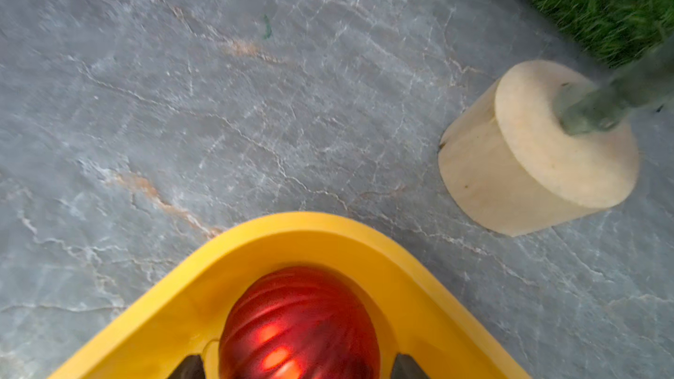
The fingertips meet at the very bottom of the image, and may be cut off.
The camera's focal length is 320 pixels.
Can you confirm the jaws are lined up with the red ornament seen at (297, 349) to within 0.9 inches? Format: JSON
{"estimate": true}
